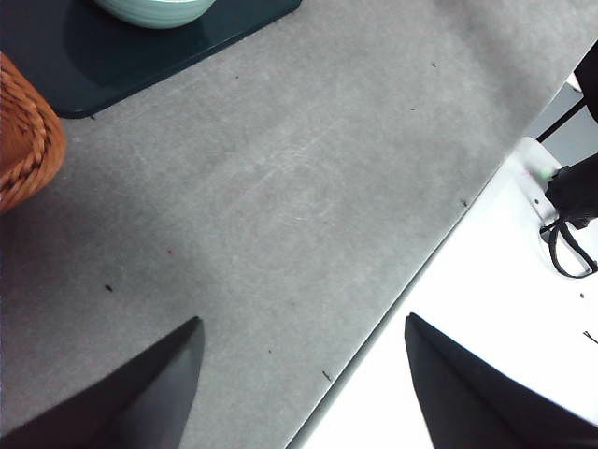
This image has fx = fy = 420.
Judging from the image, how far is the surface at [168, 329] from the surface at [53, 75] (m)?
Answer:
0.192 metres
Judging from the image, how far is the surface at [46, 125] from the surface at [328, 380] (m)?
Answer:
0.238 metres
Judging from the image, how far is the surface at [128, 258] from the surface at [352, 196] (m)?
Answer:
0.186 metres
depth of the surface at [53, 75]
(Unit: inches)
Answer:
11.6 inches
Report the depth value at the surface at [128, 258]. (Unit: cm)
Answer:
27.9 centimetres
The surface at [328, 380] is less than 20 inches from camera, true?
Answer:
yes
